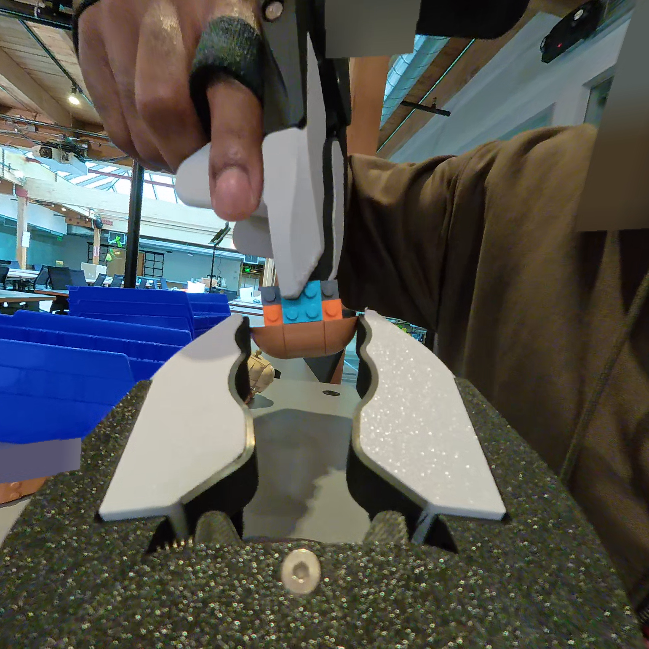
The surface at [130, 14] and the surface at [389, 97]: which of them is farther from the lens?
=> the surface at [389, 97]
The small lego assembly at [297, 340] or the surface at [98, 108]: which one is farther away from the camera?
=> the surface at [98, 108]
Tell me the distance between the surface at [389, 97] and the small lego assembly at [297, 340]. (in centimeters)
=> 315.3 centimeters
